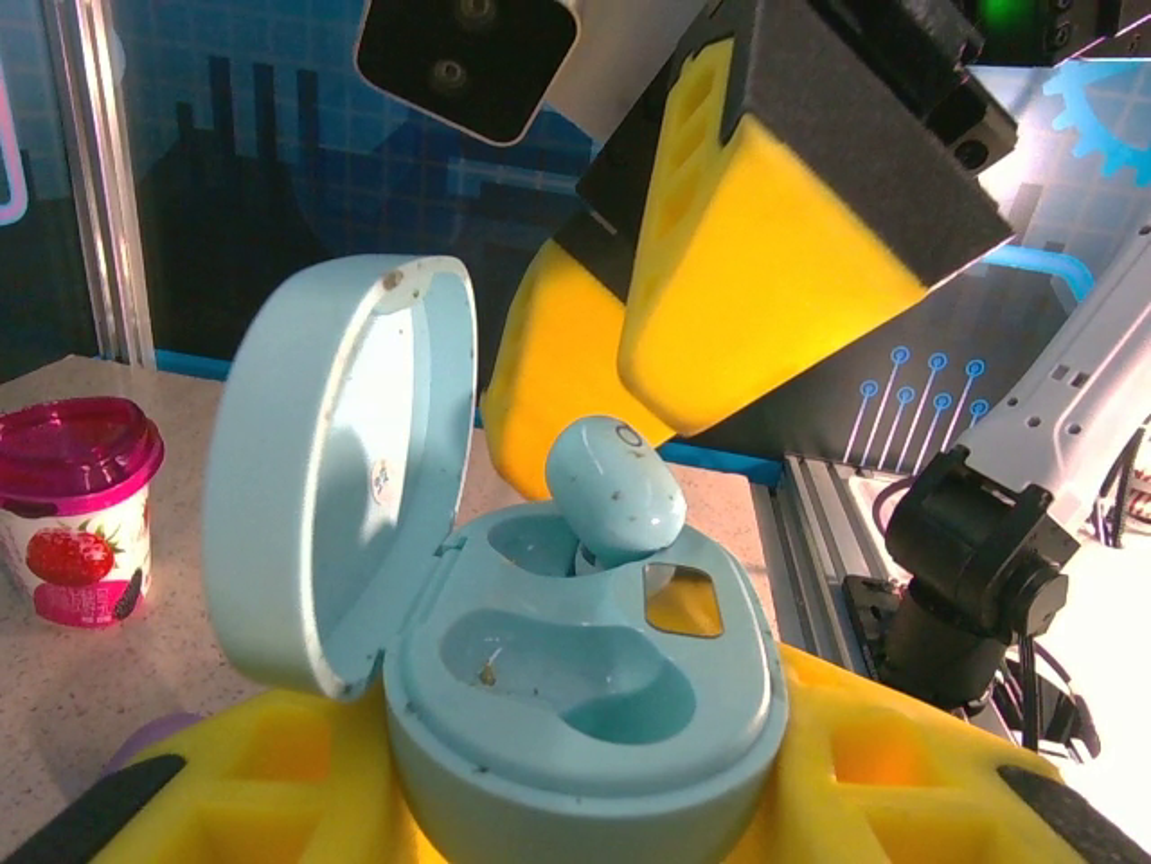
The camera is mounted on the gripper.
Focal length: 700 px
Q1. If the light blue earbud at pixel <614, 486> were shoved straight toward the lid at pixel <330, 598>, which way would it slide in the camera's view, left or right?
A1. left

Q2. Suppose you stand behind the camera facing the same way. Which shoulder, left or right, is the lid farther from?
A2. right

